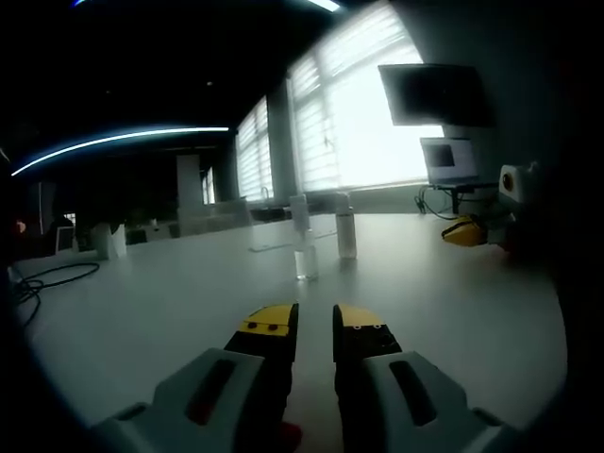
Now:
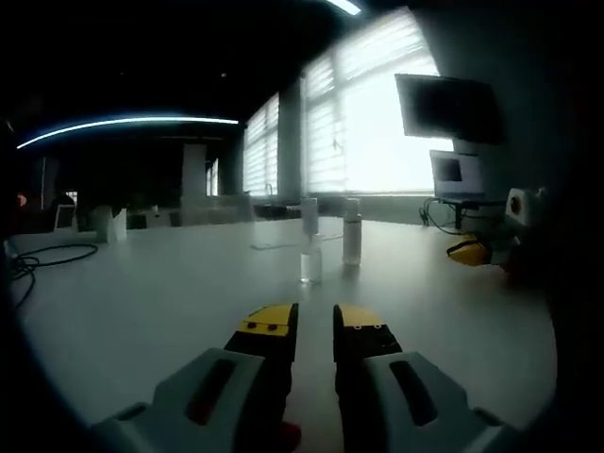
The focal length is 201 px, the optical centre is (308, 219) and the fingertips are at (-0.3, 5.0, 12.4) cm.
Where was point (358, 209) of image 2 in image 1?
[348, 202]
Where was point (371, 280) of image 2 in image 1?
[369, 273]
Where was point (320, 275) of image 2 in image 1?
[316, 270]
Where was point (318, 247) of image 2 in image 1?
[312, 243]
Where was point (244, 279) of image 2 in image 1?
[243, 281]
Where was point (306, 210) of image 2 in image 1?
[295, 208]
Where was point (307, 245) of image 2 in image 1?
[300, 243]
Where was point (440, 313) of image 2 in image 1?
[440, 301]
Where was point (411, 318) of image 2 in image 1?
[411, 311]
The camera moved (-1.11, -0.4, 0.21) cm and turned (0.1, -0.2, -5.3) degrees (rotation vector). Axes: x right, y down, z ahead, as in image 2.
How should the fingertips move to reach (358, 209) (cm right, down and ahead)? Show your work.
In image 1: (348, 202)
Lens distortion: small
With the camera's turn undone = (348, 202) rotated by (-0.1, 0.2, 5.3) degrees = (350, 206)
Parallax in x = 350 - 358 = -8 px, too small to triangulate
Estimated depth ≈ 34.2 cm
Right of the camera ≈ 8.7 cm
Down from the camera ≈ -1.6 cm
Offset = (right, down, depth) - fingertips = (8.7, -1.6, 34.2) - (-0.3, 5.0, 12.4) = (9.0, -6.6, 21.8) cm
Between the fingers? no
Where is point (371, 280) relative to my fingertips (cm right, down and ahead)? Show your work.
In image 1: (369, 273)
Lens distortion: small
With the camera's turn undone = (369, 273) rotated by (-0.1, 0.2, 5.3) degrees = (365, 279)
Parallax in x = 365 - 371 = -6 px, too small to triangulate
Estimated depth ≈ 27.7 cm
Right of the camera ≈ 9.3 cm
Down from the camera ≈ 9.1 cm
Offset = (right, down, depth) - fingertips = (9.3, 9.1, 27.7) - (-0.3, 5.0, 12.4) = (9.6, 4.1, 15.3) cm
Between the fingers? no
